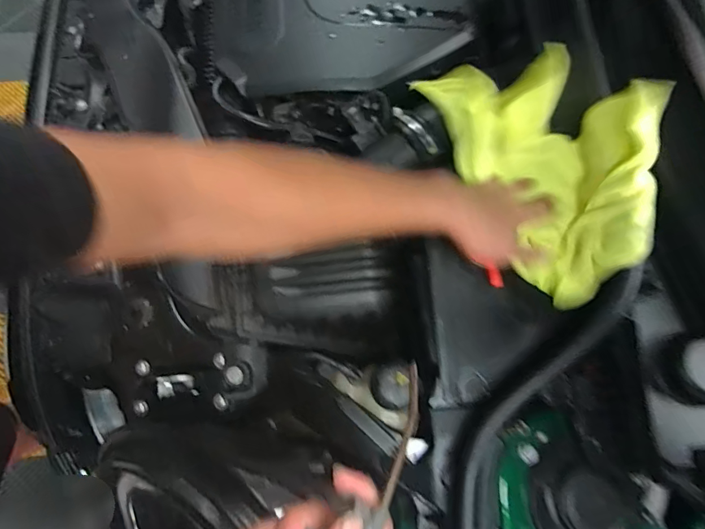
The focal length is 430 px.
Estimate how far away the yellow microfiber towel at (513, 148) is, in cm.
48.6
